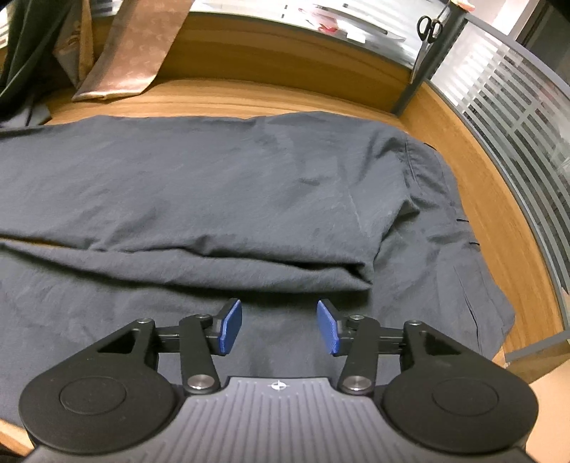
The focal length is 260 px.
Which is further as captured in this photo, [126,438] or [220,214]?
[220,214]

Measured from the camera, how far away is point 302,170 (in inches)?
12.31

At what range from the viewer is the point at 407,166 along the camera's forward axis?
1.301 ft

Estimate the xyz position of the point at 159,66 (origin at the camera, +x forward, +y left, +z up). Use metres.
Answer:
(0.342, 0.198, 0.298)

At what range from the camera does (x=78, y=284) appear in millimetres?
194

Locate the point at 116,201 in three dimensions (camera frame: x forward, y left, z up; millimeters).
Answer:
(239, 166, 44)

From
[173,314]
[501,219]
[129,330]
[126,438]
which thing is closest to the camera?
[126,438]

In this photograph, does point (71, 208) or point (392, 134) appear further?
point (392, 134)

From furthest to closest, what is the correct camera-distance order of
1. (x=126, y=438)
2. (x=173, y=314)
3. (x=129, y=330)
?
(x=173, y=314) > (x=129, y=330) > (x=126, y=438)

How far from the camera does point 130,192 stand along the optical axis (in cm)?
24.8

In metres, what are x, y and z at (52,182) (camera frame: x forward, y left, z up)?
(0.228, 0.268, 0.073)

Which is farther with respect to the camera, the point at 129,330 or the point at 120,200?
the point at 120,200

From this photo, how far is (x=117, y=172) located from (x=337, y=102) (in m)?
0.425

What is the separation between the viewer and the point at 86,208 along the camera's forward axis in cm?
22.6

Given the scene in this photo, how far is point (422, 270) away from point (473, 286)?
98 millimetres

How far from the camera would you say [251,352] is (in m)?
0.203

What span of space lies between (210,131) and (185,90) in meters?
0.131

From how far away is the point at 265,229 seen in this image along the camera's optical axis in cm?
23.9

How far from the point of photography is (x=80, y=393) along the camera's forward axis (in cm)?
4.0

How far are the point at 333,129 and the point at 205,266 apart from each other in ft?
0.918

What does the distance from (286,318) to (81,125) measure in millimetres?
379

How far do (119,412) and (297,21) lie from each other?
534 millimetres

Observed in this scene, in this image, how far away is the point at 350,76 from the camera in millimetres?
450
